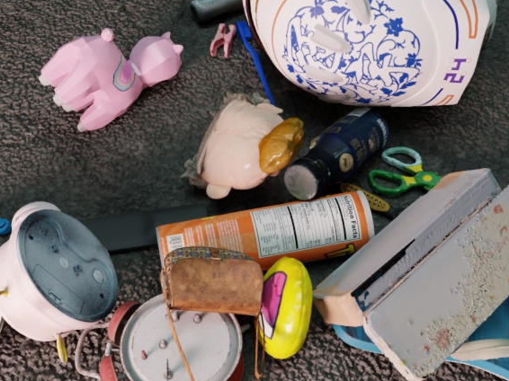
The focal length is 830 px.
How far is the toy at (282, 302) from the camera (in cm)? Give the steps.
Edges: (291, 257), (281, 359)
Real size parallel to the image plane: about 9.5 cm
Size in pixels = sqrt((291 - 281)^2 + (359 - 257)^2) = 102 px
Depth = focal length * real size / size in pixels = 830 * 9.5 / 102 = 77.3 cm
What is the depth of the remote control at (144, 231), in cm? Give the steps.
Edges: (85, 225), (206, 208)
Real size parallel to the image plane: about 12.9 cm
Size in pixels = sqrt((206 - 85)^2 + (225 - 208)^2) = 122 px
Depth = focal length * real size / size in pixels = 830 * 12.9 / 122 = 87.8 cm
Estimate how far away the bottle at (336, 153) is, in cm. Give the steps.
Edges: (291, 194), (379, 115)
Real size parallel to the image plane: about 12.6 cm
Size in pixels = sqrt((379 - 291)^2 + (194 - 115)^2) = 118 px
Depth = focal length * real size / size in pixels = 830 * 12.6 / 118 = 88.6 cm
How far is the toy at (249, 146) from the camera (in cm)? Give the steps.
Edges: (268, 100), (208, 196)
Real size parallel to the image plane: about 12.0 cm
Size in pixels = sqrt((268 - 208)^2 + (196 - 100)^2) = 113 px
Depth = focal length * real size / size in pixels = 830 * 12.0 / 113 = 88.1 cm
